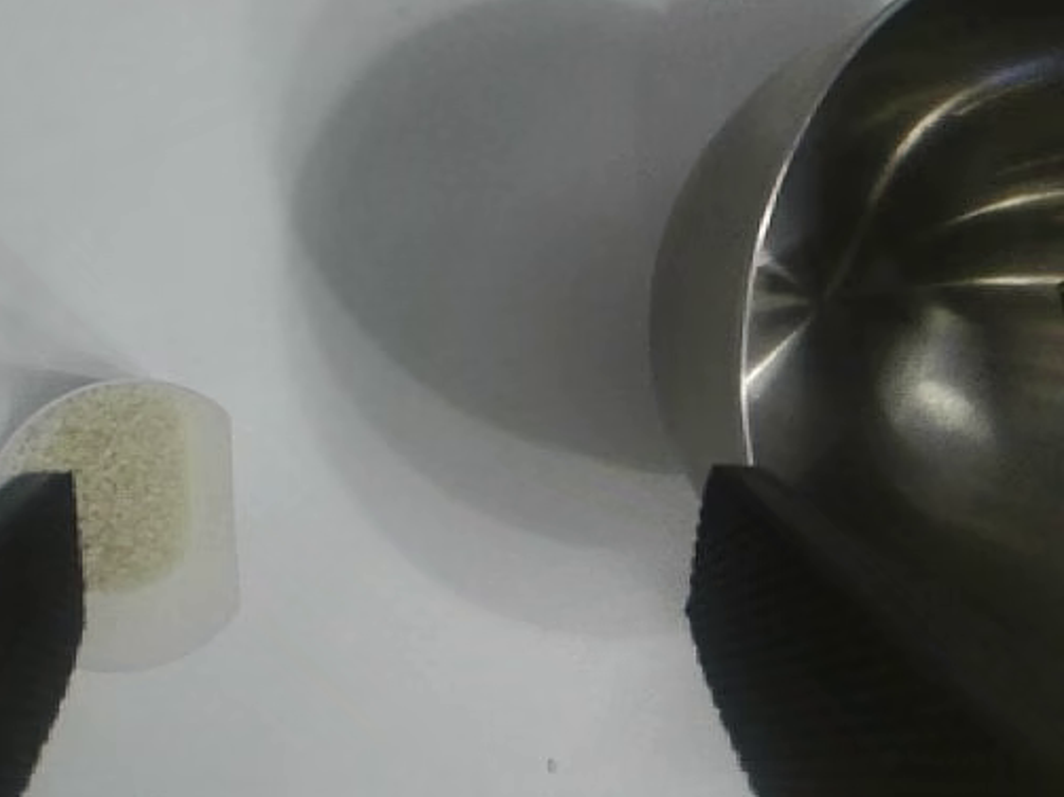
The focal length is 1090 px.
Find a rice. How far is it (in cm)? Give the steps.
Position in the image: (123, 476)
Opposite edges: (59, 402), (180, 556)
Span in the image = sqrt((180 - 59)**2 + (556 - 402)**2) = 196 px
Actual span ~ 6.3 cm
Depth = focal length * actual span / span in the image = 1090 * 6.3 / 196 = 35.0 cm
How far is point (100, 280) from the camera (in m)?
0.35
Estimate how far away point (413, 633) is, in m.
0.38
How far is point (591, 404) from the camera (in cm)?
39.9
